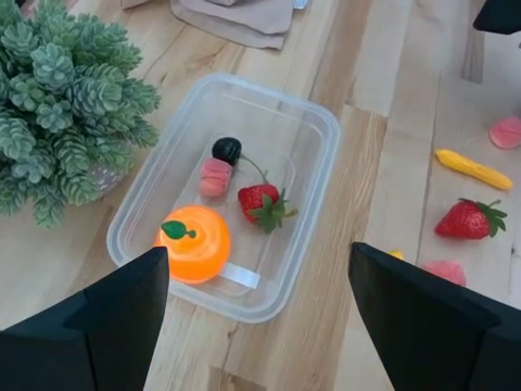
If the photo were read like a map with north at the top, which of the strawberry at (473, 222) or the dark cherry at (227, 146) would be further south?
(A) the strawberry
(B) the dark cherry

A

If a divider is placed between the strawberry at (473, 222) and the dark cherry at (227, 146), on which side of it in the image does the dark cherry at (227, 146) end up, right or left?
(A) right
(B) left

B

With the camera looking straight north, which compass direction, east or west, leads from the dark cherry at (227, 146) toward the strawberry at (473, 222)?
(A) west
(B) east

B

